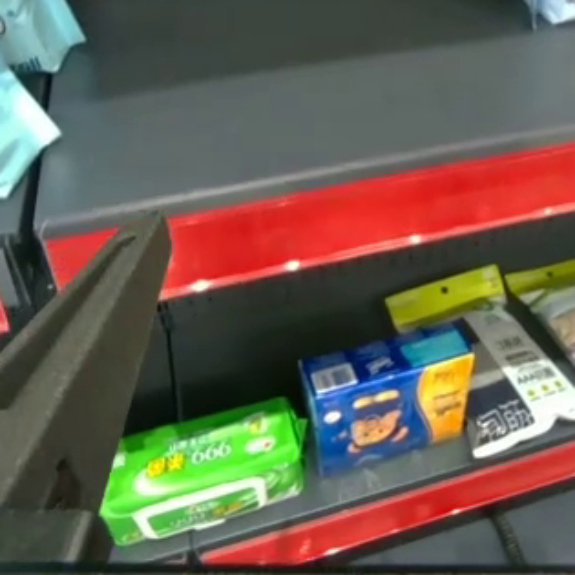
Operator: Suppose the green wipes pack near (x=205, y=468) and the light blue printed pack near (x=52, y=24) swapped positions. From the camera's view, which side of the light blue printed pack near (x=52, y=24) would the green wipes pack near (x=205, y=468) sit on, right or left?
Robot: left
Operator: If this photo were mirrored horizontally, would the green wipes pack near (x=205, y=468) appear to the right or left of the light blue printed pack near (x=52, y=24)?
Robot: left
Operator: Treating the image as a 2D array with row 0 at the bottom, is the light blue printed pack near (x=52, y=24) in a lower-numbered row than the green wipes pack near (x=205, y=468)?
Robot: no
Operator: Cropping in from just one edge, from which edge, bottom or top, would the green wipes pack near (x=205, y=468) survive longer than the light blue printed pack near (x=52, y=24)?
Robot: top
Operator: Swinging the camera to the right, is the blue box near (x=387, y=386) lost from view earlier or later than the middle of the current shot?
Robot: later
